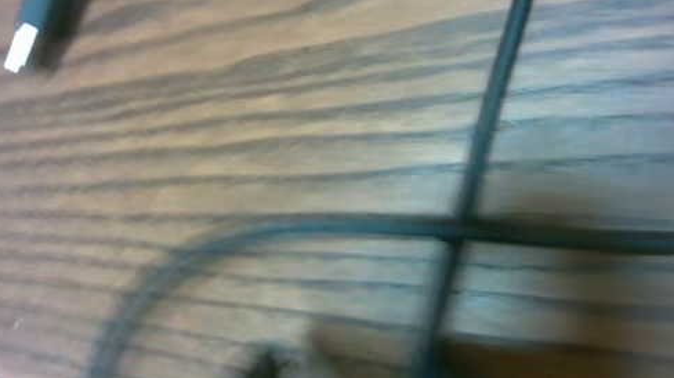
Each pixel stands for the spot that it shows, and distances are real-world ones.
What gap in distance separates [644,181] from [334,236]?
69mm

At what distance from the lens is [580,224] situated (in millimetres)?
91

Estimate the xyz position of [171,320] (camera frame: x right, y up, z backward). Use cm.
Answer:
(-4.7, -3.7, -12.9)

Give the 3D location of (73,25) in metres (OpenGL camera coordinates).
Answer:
(-0.087, 0.055, -0.155)

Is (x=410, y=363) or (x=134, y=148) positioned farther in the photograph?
(x=134, y=148)

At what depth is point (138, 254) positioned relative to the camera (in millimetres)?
135

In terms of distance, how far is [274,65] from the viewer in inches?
4.87

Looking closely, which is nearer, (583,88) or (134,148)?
(583,88)

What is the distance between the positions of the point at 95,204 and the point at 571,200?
5.32 inches

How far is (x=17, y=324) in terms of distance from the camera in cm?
15.3

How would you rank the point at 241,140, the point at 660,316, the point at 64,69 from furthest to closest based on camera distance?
the point at 64,69
the point at 241,140
the point at 660,316

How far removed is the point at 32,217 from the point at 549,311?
0.525 feet

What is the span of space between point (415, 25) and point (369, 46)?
0.040ft

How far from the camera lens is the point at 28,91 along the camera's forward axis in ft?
0.53

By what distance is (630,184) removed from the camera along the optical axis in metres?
0.09

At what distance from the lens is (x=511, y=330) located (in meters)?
0.09

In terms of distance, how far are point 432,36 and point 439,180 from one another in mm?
35

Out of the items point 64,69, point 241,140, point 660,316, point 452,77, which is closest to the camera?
point 660,316

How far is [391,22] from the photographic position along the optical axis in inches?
4.40

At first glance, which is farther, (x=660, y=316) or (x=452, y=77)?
(x=452, y=77)

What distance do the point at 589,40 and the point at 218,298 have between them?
0.11 metres

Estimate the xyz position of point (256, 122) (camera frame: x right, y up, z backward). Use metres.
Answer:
(-0.022, 0.018, -0.124)

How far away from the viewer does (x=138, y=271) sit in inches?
5.31
